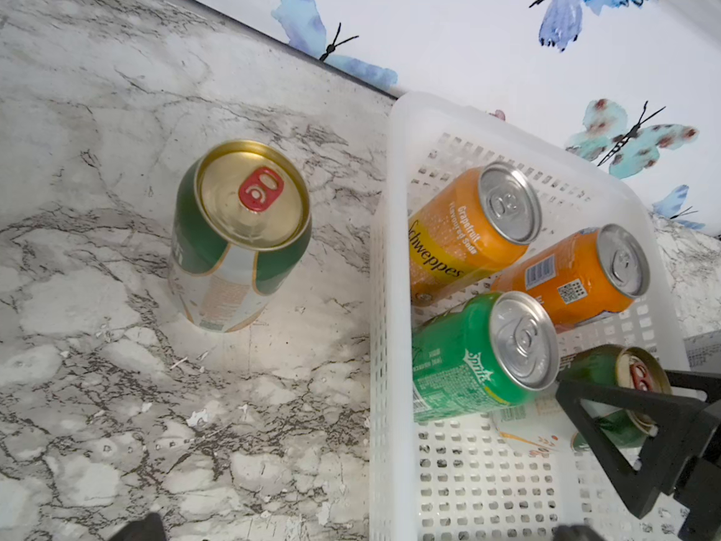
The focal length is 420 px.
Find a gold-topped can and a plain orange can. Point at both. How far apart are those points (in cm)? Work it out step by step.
Gold-topped can: at (240, 224), depth: about 18.6 cm
Plain orange can: at (472, 229), depth: about 25.3 cm
Difference in the image plane: about 12.2 cm
Depth difference = 25.3 - 18.6 = 6.7 cm
Distance = sqrt(difference in the image plane^2 + depth difference^2) = sqrt(12.2^2 + 6.7^2) = 13.9 cm
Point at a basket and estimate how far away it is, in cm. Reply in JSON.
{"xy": [468, 504], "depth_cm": 32.0}
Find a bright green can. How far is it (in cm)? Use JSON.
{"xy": [485, 351], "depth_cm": 22.2}
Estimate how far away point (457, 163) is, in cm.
31.9
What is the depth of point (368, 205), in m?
0.369
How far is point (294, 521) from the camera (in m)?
0.265
